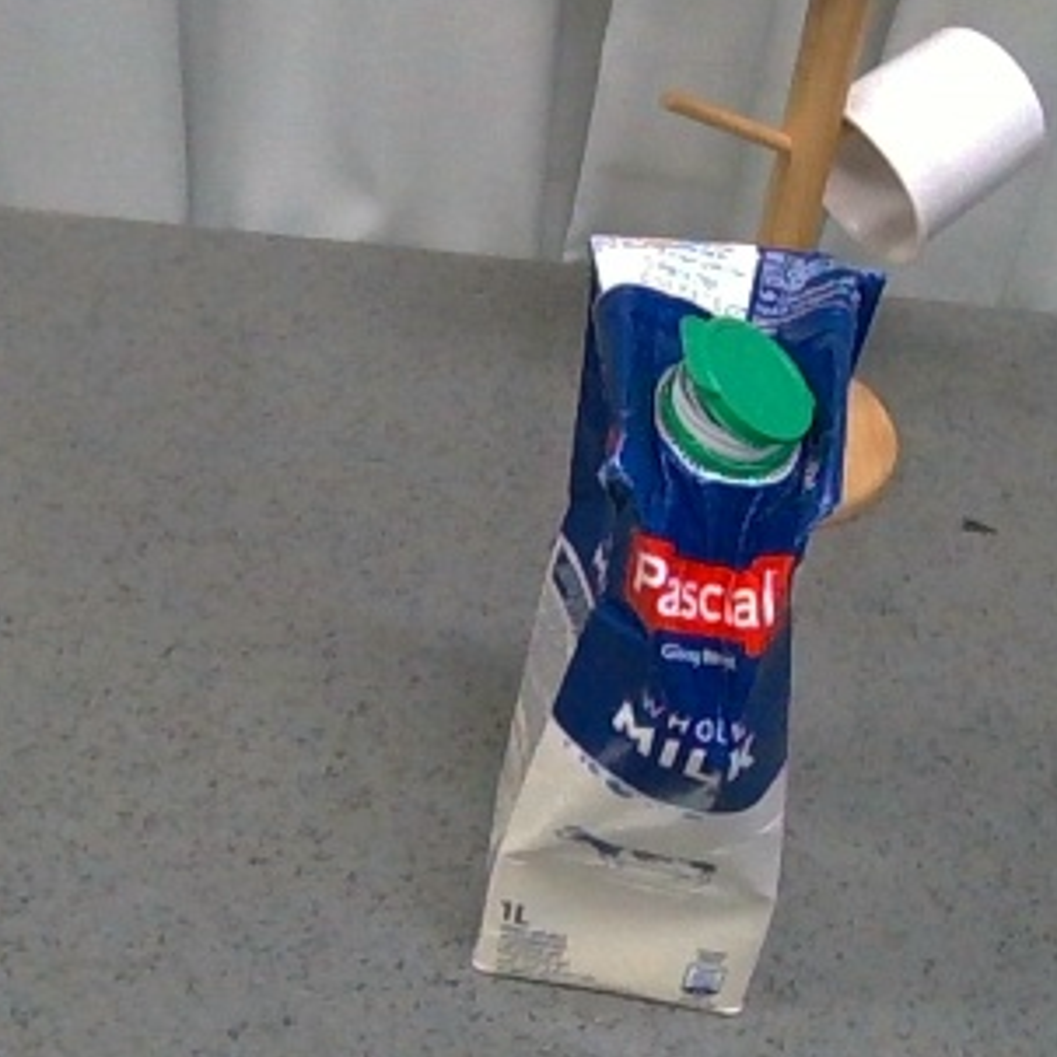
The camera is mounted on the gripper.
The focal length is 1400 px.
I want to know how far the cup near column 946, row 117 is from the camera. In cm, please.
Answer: About 51.5 centimeters.
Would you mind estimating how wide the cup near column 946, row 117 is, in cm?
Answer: 6.2 centimeters or so.
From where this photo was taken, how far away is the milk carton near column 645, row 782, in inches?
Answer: Approximately 11.9 inches.
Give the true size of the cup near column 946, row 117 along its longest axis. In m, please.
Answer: I make the cup near column 946, row 117 about 0.088 meters.
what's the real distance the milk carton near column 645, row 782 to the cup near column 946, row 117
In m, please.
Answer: 0.319 meters or so.
